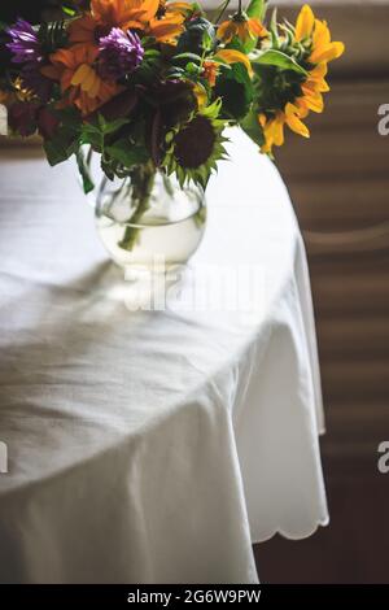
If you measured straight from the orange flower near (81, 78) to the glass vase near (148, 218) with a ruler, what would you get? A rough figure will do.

Best guess: 26 cm.

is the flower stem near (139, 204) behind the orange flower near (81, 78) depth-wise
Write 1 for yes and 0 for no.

1

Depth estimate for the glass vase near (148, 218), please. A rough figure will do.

Approximately 151 cm.

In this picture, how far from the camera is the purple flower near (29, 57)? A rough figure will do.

132 cm, roughly.

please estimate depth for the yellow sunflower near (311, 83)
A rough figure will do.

Somewhere near 141 cm.

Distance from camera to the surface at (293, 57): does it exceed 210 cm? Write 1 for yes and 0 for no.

0

